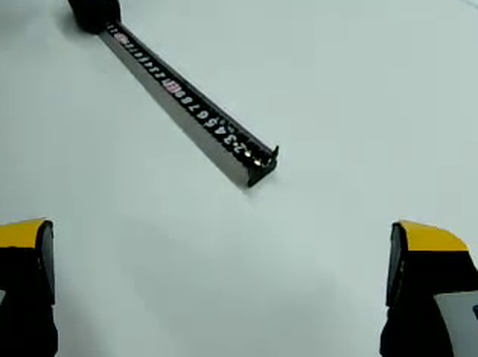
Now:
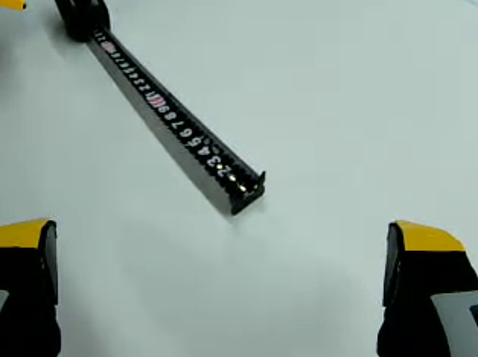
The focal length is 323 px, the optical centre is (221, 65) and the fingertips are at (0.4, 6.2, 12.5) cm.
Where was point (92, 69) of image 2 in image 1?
[105, 59]
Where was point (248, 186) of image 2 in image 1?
[263, 160]
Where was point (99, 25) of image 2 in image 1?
[111, 17]
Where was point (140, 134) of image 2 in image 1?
[156, 119]
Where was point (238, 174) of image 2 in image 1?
[253, 150]
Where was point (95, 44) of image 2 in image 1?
[108, 36]
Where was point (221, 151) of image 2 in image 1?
[236, 130]
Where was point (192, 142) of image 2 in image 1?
[209, 122]
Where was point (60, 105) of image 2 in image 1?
[76, 93]
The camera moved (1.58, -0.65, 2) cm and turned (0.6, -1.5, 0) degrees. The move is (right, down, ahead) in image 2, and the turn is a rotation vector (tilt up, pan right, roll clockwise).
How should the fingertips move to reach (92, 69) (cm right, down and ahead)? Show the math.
Match in image 1: (105, 59)
Lens distortion: too large to triangulate
Depth by eye: about 28.5 cm
Right of the camera: about -12.1 cm
Down from the camera: about 0.3 cm
Offset = (right, down, depth) - fingertips = (-12.1, 0.3, 28.5) - (0.4, 6.2, 12.5) = (-12.5, -5.9, 16.0) cm
Is that point where the fingertips would close? no
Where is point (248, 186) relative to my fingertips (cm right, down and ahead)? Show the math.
Match in image 1: (263, 160)
Lens distortion: small
Without the rotation = (263, 160) rotated by (-0.6, 1.5, 0) degrees = (272, 164)
Parallax in x = 272 - 248 = 24 px
Pixels from centre = 272 - 221 = 51 px
Depth = (focal length * move right - pixels from centre * move ahead) / parallax = (323 * 1.58 - 51 * 2) / 24 = (510.34 - 102) / 24 = 408.34 / 24 = 17.0 cm
Right of the camera: about 1.5 cm
Down from the camera: about 6.7 cm
Offset = (right, down, depth) - fingertips = (1.5, 6.7, 17.0) - (0.4, 6.2, 12.5) = (1.1, 0.5, 4.5) cm
Is that point where the fingertips would close? no
